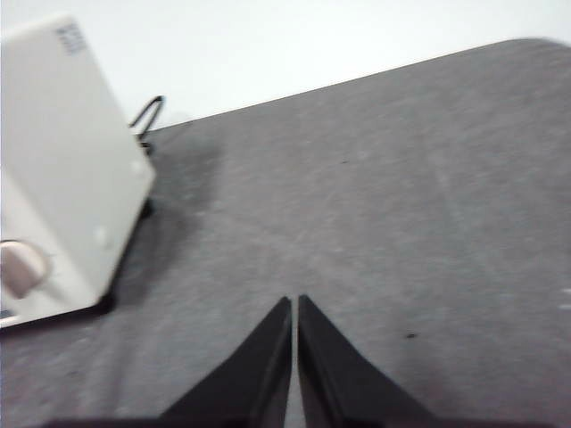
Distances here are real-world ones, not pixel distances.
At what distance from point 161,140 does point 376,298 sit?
48.8 centimetres

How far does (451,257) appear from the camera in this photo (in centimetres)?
28.9

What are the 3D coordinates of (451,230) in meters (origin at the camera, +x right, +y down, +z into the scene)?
(0.123, 0.014, 0.312)

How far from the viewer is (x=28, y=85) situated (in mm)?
273

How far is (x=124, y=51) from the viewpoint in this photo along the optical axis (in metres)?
0.625

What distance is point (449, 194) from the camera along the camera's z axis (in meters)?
0.351

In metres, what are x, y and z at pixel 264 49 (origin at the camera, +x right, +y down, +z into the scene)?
(-0.044, -0.258, 0.638)

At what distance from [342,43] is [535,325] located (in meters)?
0.532

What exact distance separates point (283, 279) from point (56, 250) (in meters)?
0.157

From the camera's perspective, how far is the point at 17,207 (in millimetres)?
244

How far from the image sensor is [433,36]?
2.113ft

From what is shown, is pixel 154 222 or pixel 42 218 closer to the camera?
pixel 42 218

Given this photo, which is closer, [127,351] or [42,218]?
[42,218]

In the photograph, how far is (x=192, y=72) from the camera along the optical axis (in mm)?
649

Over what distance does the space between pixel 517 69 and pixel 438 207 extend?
1.092 ft

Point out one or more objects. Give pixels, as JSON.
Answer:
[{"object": "black cord", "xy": [154, 114]}]

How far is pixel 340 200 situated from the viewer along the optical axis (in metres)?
0.385

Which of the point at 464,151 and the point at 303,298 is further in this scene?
the point at 464,151
